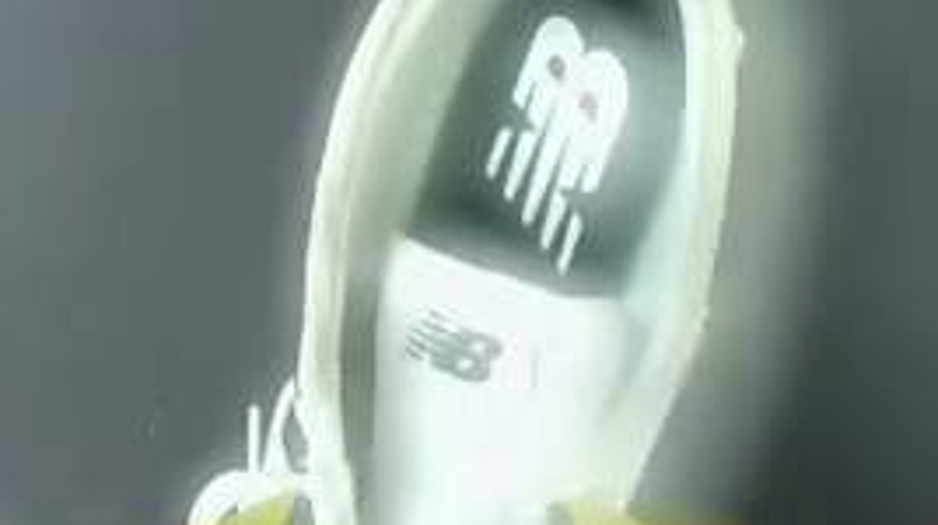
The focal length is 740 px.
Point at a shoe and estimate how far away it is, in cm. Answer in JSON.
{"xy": [519, 187], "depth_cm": 17.8}
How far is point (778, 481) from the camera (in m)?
0.209
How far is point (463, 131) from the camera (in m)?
0.177
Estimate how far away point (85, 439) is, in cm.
26.1
